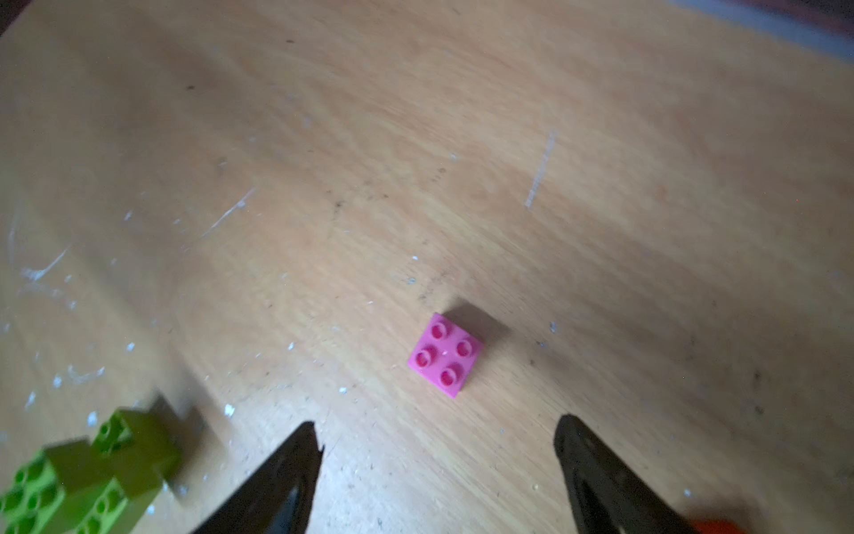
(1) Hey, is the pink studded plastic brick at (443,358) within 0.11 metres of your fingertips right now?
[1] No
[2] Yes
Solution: 2
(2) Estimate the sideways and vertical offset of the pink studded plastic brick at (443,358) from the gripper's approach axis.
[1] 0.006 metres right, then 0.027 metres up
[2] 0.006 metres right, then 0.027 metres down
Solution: 2
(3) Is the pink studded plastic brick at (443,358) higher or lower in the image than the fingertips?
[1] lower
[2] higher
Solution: 2
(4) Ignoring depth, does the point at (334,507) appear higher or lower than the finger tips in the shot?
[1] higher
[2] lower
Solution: 2
